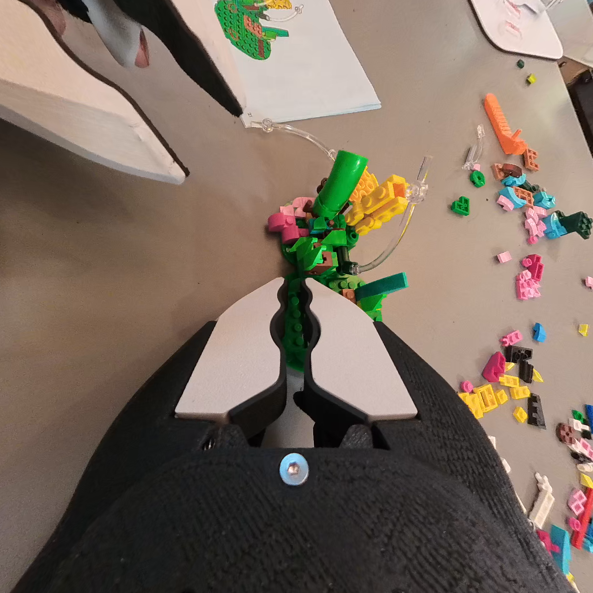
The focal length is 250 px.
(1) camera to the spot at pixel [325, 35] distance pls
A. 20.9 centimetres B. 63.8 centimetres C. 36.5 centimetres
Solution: A
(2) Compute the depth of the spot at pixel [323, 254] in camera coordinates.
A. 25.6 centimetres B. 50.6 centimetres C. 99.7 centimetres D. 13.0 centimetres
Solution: D
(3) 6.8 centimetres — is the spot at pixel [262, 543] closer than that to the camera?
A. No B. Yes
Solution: B
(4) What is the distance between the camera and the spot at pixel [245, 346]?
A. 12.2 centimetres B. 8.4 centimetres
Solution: B
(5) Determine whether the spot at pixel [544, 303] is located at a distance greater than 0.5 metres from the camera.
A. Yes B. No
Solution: B
